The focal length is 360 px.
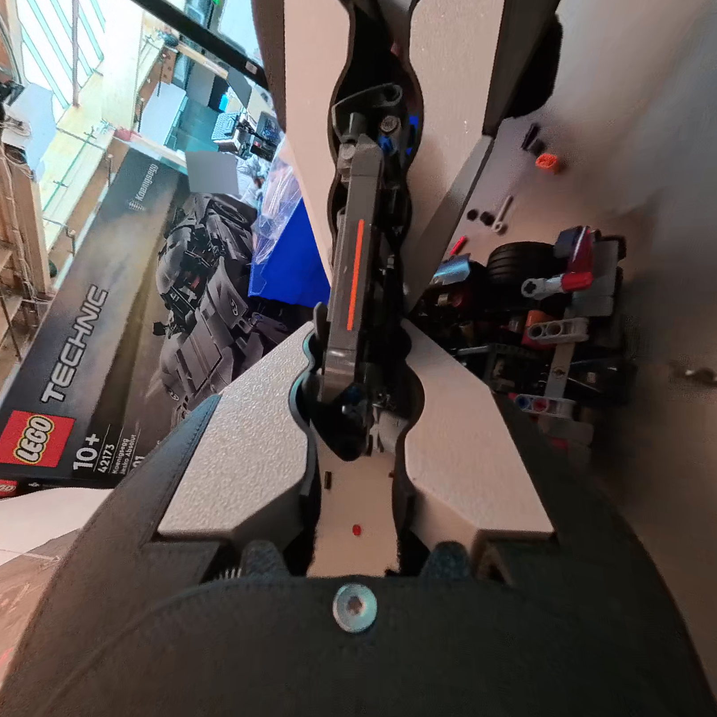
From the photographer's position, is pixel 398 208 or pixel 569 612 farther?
pixel 398 208

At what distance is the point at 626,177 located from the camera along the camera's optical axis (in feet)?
0.59

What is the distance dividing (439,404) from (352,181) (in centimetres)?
6.4

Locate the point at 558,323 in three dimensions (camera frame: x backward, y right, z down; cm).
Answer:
(-14.3, 8.0, -1.4)

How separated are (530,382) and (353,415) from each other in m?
0.10

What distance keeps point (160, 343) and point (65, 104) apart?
21.958 ft

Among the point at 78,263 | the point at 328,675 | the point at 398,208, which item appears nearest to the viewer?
the point at 328,675

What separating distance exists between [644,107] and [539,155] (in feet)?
0.19

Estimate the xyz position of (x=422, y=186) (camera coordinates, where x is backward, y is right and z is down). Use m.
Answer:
(-0.116, 0.021, -0.056)

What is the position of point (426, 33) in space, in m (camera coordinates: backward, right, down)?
(-0.102, 0.019, -0.092)

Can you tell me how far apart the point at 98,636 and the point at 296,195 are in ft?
1.10

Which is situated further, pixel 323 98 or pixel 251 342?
pixel 251 342

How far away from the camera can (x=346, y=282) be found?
9.4 cm

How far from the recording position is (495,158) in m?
0.27

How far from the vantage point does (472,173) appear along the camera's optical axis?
0.367 feet

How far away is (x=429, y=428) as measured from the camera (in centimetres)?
8.3

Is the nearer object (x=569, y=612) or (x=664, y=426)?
(x=569, y=612)

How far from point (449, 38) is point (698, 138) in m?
0.14

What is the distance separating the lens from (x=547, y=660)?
0.146 feet

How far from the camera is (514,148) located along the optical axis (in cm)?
25.4

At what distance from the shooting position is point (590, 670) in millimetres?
43

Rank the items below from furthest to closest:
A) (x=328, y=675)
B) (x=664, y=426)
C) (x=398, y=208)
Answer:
(x=664, y=426)
(x=398, y=208)
(x=328, y=675)

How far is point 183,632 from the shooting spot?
0.154 feet
